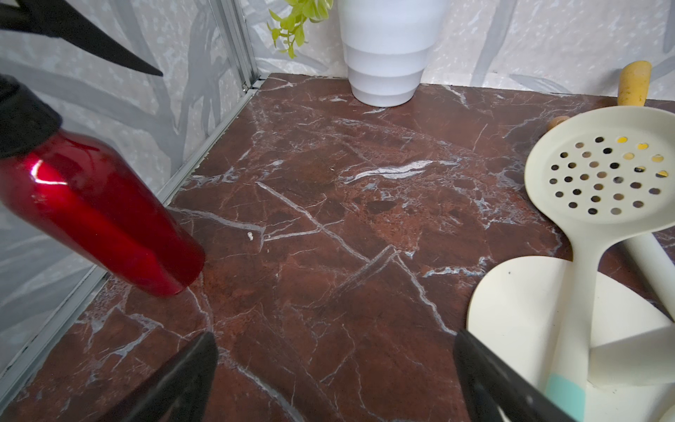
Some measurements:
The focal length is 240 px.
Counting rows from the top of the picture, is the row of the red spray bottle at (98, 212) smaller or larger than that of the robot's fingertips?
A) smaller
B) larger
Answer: A
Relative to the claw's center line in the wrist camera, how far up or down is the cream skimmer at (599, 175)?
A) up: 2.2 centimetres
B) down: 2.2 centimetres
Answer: A
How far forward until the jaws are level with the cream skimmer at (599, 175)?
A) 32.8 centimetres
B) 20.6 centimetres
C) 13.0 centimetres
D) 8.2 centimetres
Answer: C
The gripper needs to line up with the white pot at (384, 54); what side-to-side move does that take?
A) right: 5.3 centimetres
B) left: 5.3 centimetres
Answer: A
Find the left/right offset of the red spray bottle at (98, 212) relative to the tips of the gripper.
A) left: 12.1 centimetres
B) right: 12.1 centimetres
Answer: A
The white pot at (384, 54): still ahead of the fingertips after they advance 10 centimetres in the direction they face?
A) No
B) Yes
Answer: B
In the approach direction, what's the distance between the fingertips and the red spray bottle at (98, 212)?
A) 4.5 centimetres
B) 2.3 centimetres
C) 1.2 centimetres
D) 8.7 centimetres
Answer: A
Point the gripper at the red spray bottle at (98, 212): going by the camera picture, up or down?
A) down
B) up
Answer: B
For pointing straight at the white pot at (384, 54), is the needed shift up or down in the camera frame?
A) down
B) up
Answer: B
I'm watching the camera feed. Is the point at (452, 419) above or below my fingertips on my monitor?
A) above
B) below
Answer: B
